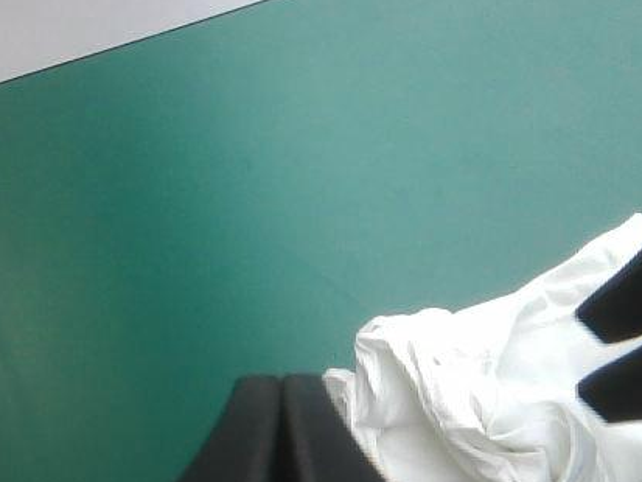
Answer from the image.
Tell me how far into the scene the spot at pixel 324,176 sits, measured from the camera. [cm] 53.1
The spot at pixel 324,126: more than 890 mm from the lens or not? No
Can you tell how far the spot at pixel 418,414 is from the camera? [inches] 16.5
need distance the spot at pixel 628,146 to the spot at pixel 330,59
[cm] 21.6
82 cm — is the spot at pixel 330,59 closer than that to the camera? Yes
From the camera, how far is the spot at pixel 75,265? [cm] 52.3
